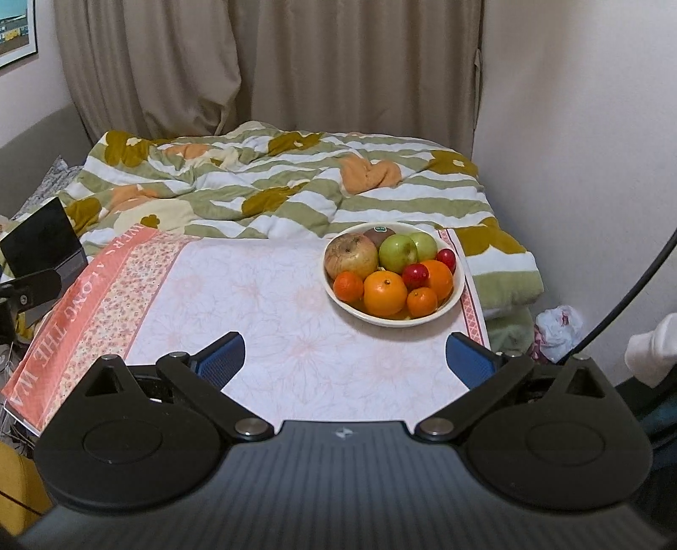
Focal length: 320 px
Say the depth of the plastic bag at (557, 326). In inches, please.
It's about 26.9in away.
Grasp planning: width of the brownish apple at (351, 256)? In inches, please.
2.7in, roughly.
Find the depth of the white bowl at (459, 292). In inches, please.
15.3in.
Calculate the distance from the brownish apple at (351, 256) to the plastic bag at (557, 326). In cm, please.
The distance is about 64.6cm.
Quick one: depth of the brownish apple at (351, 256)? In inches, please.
Roughly 15.6in from the viewpoint.
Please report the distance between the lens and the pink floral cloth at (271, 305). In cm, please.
About 41.7cm.
